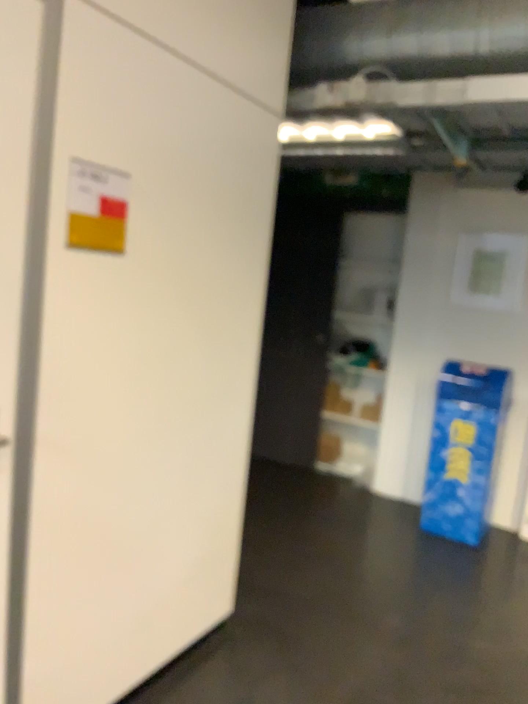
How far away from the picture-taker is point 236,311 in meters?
2.26

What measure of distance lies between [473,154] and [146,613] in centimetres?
237

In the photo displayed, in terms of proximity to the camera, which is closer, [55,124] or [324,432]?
[55,124]

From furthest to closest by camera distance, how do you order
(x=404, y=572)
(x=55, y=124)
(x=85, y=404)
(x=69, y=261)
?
1. (x=404, y=572)
2. (x=85, y=404)
3. (x=69, y=261)
4. (x=55, y=124)

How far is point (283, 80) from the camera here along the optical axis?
232cm

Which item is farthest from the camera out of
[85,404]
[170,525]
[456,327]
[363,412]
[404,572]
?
[363,412]

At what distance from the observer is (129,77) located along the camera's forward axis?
1609 mm

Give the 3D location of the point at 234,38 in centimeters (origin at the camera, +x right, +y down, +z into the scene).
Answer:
(-10, -103, 200)

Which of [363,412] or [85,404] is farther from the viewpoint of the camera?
[363,412]

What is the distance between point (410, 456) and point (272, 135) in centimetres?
269

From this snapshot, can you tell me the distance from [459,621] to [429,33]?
8.25 ft

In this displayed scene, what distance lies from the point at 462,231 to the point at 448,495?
173 cm

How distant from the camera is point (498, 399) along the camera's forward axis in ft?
11.7

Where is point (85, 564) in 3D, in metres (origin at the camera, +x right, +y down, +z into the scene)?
(-0.52, 0.62, 1.74)

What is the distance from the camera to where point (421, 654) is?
2.50 m

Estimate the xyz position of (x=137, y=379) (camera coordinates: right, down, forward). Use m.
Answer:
(-0.39, 0.09, 1.83)

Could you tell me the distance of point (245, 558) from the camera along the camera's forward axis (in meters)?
3.12

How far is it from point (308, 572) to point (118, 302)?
1.97 meters

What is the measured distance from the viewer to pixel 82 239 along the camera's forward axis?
155 cm

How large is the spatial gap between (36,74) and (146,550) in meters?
1.43

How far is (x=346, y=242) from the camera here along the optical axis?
15.6 feet

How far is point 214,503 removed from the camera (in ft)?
7.66
